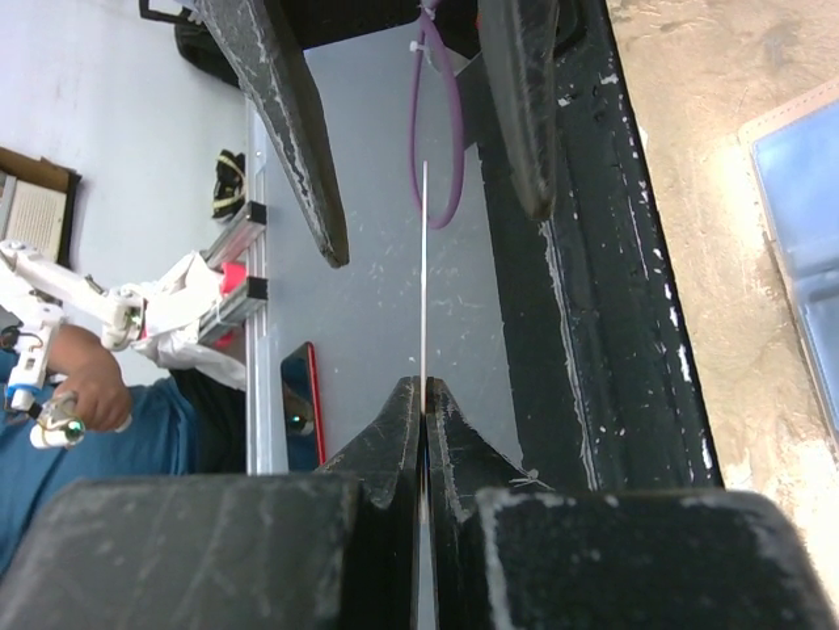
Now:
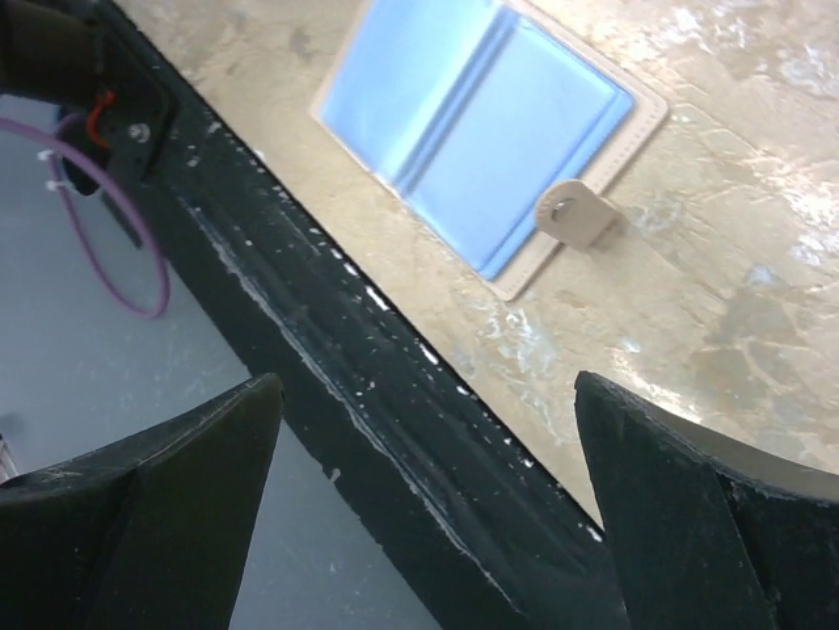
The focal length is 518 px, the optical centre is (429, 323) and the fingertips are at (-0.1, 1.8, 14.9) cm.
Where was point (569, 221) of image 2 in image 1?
out of view
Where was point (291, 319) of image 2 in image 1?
[575, 316]
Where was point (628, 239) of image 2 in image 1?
out of view
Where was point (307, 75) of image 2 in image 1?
[763, 83]
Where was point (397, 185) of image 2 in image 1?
[796, 279]
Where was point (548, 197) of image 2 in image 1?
out of view
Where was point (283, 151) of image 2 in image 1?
[674, 150]
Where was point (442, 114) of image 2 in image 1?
out of view
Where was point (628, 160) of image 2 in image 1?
out of view
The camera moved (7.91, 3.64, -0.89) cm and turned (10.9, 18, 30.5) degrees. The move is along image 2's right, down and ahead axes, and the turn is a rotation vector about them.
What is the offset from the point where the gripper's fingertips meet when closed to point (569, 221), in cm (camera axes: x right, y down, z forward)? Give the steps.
Same point in image 1: out of view, so can't triangulate
Depth by eye ≈ 19.1 cm
Right of the camera = (x − centre x) × depth / focal length = (569 − 429) × 19.1 / 518 = 5.2 cm
Down from the camera = (y − centre y) × depth / focal length = (221 − 323) × 19.1 / 518 = -3.8 cm
Offset = (right, down, depth) − fingertips = (5.2, -3.8, 19.1) − (-0.1, 1.8, 14.9) = (5.3, -5.6, 4.2) cm
Between the fingers? no
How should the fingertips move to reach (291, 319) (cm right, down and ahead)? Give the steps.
Same point in image 1: (575, 316)
Lens distortion: small
Without the rotation = (575, 316) rotated by (-10.9, -18, -30.5) degrees = (418, 381)
Parallax in x = 418 − 291 = 127 px
Pixels from centre = 418 − 429 = -11 px
Depth = (focal length × move right − pixels from centre × move ahead) / parallax = (518 × 7.91 − (-11) × (-0.89)) / 127 = (4097.38 − 9.79) / 127 = 4087.59 / 127 = 32.2 cm
Right of the camera = (x − centre x) × depth / focal length = (291 − 429) × 32.2 / 518 = -8.6 cm
Down from the camera = (y − centre y) × depth / focal length = (319 − 323) × 32.2 / 518 = -0.2 cm
Offset = (right, down, depth) − fingertips = (-8.6, -0.2, 32.2) − (-0.1, 1.8, 14.9) = (-8.5, -2.0, 17.3) cm
Between the fingers? no
